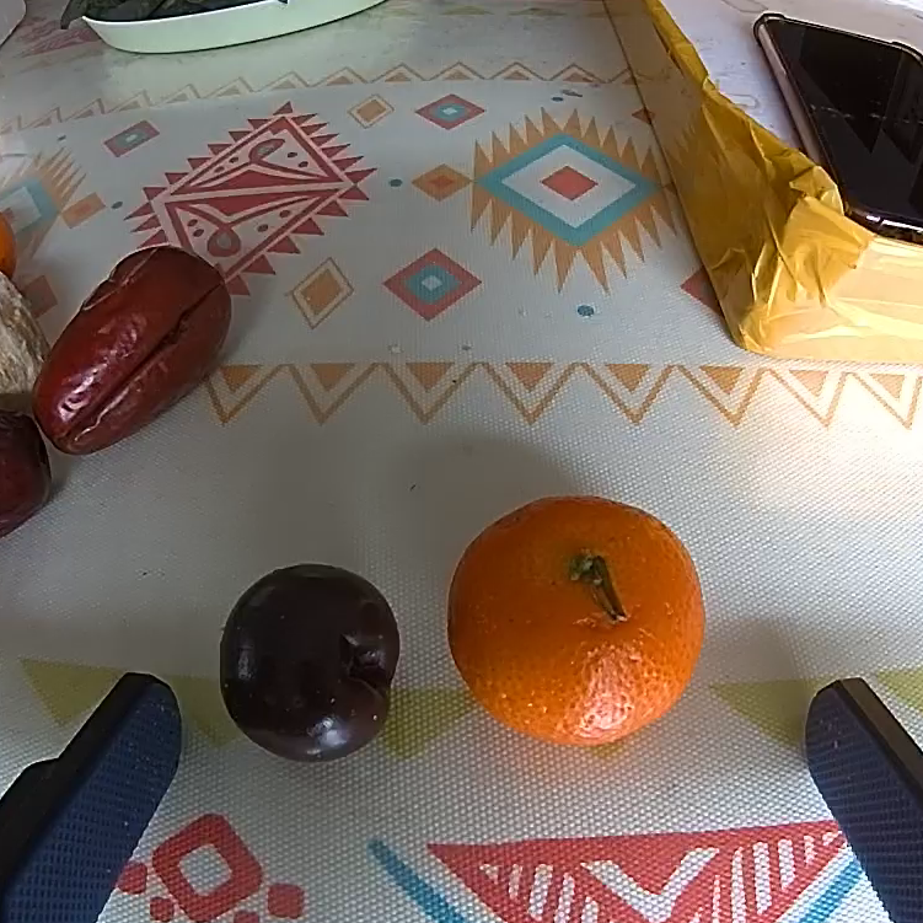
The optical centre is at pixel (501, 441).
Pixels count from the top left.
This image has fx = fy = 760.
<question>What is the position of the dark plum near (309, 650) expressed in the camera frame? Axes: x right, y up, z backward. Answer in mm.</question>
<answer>(-25, -25, -98)</answer>
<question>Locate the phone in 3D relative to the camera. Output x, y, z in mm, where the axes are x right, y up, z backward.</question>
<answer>(129, 98, -196)</answer>
